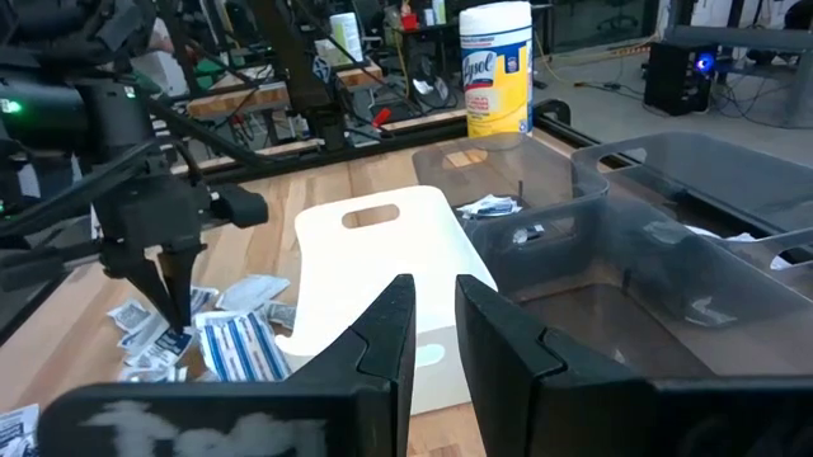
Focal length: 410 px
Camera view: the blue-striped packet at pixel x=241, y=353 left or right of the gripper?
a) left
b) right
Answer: a
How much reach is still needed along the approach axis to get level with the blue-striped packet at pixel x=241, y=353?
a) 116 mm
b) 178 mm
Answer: b
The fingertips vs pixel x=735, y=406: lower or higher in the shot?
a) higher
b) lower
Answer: a
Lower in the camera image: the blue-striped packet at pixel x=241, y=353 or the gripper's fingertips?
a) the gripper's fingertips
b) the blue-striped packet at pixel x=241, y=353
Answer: b
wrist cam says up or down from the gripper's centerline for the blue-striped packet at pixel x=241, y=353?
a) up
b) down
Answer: b
